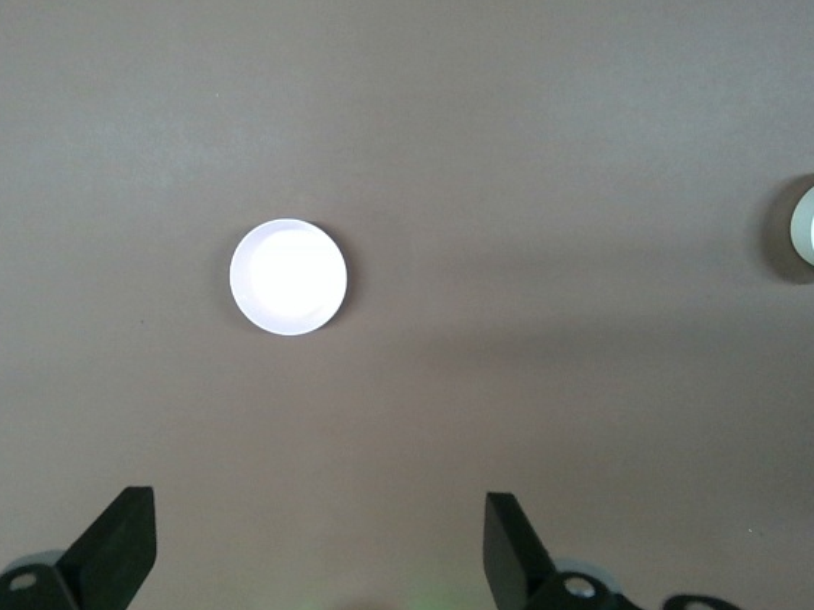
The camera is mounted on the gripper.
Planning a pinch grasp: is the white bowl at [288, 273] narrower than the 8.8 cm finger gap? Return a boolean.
false
